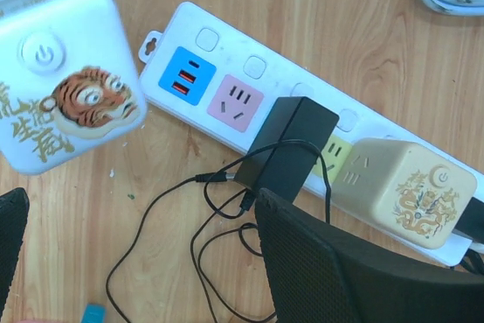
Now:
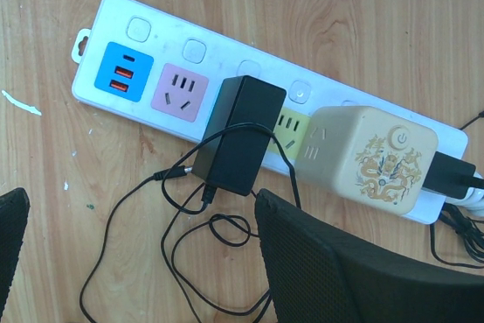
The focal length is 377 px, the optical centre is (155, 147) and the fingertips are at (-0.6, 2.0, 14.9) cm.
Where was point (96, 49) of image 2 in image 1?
[165, 51]
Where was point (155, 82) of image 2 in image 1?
[214, 90]
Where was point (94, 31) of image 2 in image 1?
[166, 34]
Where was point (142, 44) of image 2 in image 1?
[208, 53]
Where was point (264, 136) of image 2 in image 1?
[312, 155]
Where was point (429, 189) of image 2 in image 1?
[459, 231]
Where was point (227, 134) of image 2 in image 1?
[279, 148]
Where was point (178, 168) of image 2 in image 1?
[222, 173]
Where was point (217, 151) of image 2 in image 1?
[266, 162]
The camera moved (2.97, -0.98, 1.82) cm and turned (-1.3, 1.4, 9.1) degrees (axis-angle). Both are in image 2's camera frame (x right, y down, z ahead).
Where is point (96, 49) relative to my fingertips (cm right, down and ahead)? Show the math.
In image 1: (165, 51)
Lens distortion: small
With the camera's turn undone = (165, 51) rotated by (1.3, -1.4, -9.1) degrees = (140, 42)
Shift in x = 140 - 96 = 44 px
Pixels from centre = 140 - 155 = -15 px
Depth = (focal length * move right - pixels from centre * move ahead) / shift = (377 * 2.97 - (-15) * 1.82) / 44 = (1119.69 - (-27.3)) / 44 = 1146.99 / 44 = 26.1 cm
Right of the camera = (x - centre x) * depth / focal length = (96 - 155) * 26.1 / 377 = -4.1 cm
Down from the camera = (y - centre y) * depth / focal length = (49 - 147) * 26.1 / 377 = -6.8 cm
From the fingertips = (right, down, depth) - fingertips = (-4.1, -6.8, 26.1) - (-0.6, 2.0, 14.9) = (-3.5, -8.8, 11.2) cm
Would closing now pinch that exact spot? no
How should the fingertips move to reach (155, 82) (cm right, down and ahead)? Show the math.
In image 1: (214, 90)
Lens distortion: small
With the camera's turn undone = (214, 90) rotated by (1.3, -1.4, -9.1) degrees = (194, 74)
Shift in x = 194 - 155 = 39 px
Pixels from centre = 194 - 155 = 39 px
Depth = (focal length * move right - pixels from centre * move ahead) / shift = (377 * 2.97 - 39 * 1.82) / 39 = (1119.69 - 70.98) / 39 = 1048.71 / 39 = 26.9 cm
Right of the camera = (x - centre x) * depth / focal length = (155 - 155) * 26.9 / 377 = 0.0 cm
Down from the camera = (y - centre y) * depth / focal length = (82 - 147) * 26.9 / 377 = -4.6 cm
From the fingertips = (right, down, depth) - fingertips = (0.0, -4.6, 26.9) - (-0.6, 2.0, 14.9) = (0.6, -6.6, 12.0) cm
Would closing now pinch that exact spot? no
